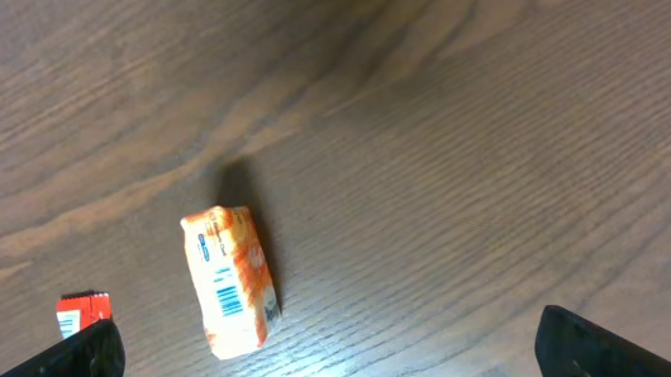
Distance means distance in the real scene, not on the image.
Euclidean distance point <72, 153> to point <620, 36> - 351 mm
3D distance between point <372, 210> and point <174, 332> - 148 mm
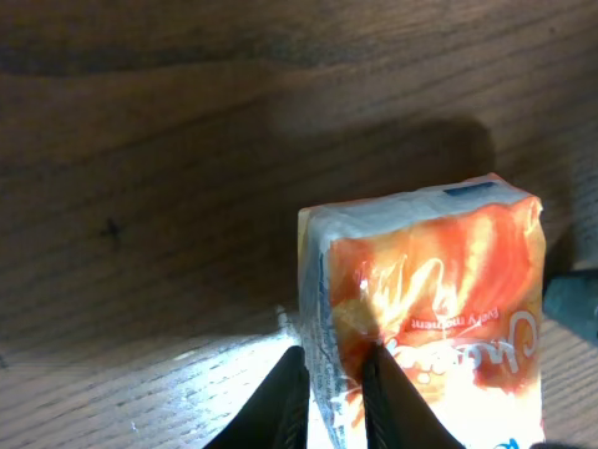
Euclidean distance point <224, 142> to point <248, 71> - 16 mm
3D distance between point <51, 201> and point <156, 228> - 21 mm
